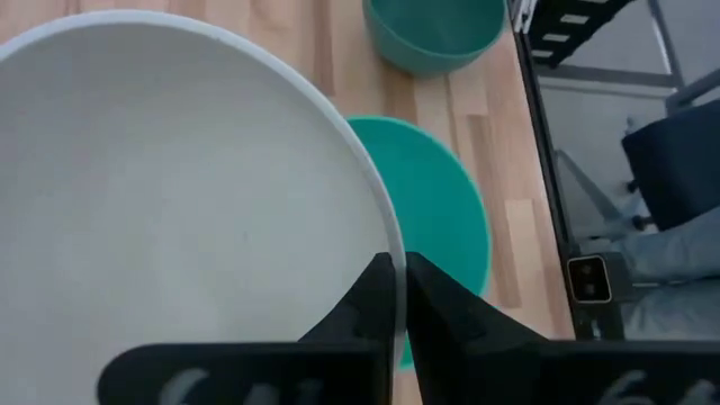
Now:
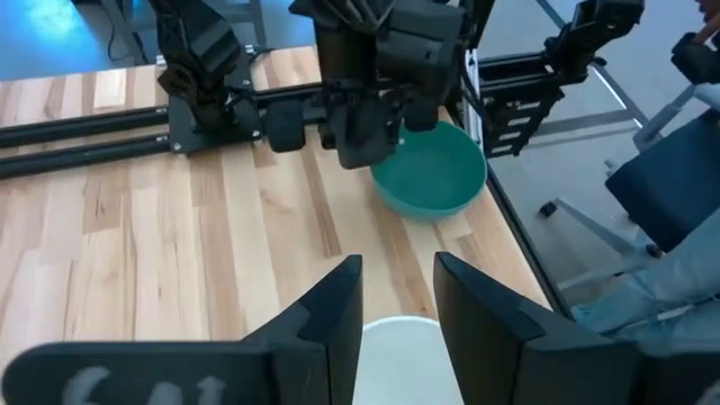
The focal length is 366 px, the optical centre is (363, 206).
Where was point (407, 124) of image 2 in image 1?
out of view
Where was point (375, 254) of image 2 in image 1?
[371, 107]
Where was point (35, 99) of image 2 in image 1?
out of view
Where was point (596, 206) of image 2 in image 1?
[600, 166]
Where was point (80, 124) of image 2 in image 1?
out of view
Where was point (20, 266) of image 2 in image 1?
out of view
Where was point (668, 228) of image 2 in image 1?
[672, 197]
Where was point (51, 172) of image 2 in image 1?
out of view
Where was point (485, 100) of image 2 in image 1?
out of view
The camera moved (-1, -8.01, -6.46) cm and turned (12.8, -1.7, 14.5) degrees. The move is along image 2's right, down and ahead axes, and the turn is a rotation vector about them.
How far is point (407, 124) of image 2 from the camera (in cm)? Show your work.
Same point in image 1: out of view, so can't triangulate
Estimated depth ≈ 40.1 cm
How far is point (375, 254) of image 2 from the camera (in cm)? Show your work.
Same point in image 1: (371, 107)
Lens distortion: small
Corrected for the turn = (371, 107) rotated by (-12.8, 1.7, -14.5) degrees = (367, 190)
Disparity in y = 190 − 254 = -64 px
Pixels from centre = 190 − 206 = -16 px
Depth = (focal length × move down − pixels from centre × move ahead) ÷ disparity = (366 × (-8.01) − (-16) × (-6.46)) ÷ (-64) = (-2931.66 − 103.36) ÷ (-64) = -3035.02 ÷ (-64) = 47.4 cm
